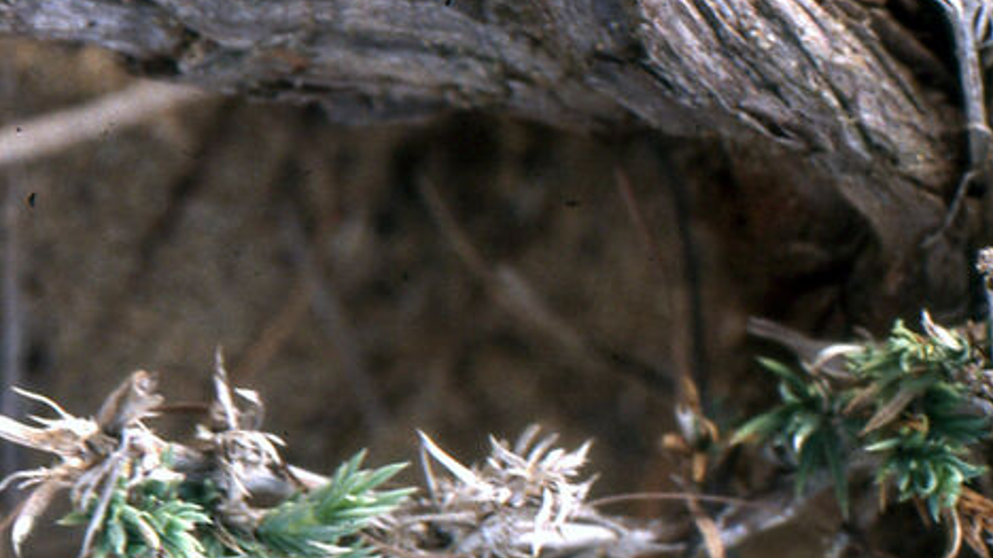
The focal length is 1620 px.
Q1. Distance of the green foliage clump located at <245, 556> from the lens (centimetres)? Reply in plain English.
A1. The range from the camera to the green foliage clump located at <245, 556> is 13.1 cm.

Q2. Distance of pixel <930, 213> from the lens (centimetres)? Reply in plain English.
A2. The range from the camera to pixel <930, 213> is 14.0 cm.

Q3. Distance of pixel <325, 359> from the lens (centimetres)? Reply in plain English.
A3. The range from the camera to pixel <325, 359> is 19.9 cm.

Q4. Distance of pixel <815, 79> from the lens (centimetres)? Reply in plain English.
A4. The range from the camera to pixel <815, 79> is 13.3 cm.

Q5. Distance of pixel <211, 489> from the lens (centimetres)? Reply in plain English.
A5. The range from the camera to pixel <211, 489> is 13.2 cm.

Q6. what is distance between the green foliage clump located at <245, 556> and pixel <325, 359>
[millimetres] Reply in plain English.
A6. Going straight from the green foliage clump located at <245, 556> to pixel <325, 359> covers 72 mm.

